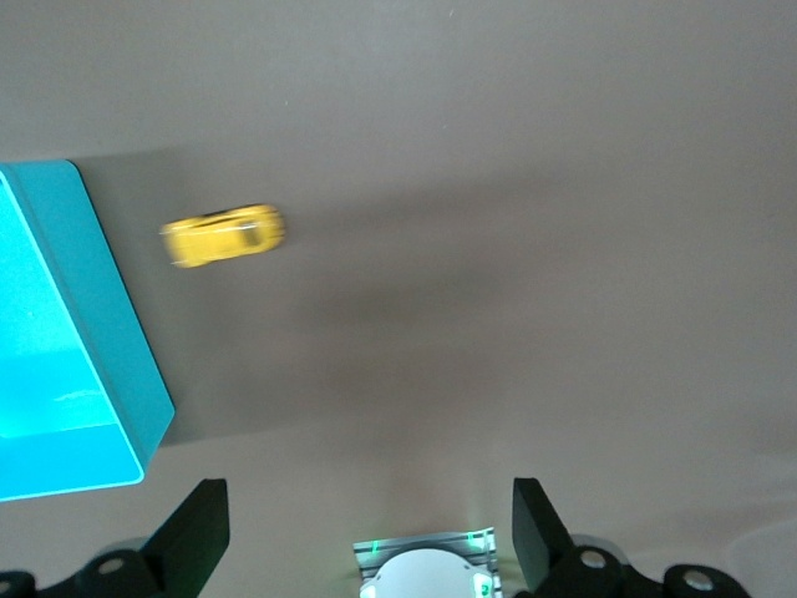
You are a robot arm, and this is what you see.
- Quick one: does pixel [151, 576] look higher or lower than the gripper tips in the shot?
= lower
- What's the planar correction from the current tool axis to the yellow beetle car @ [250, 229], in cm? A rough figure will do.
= left by 14, up by 11
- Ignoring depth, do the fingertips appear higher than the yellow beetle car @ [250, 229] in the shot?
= no
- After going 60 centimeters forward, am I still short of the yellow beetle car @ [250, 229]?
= no
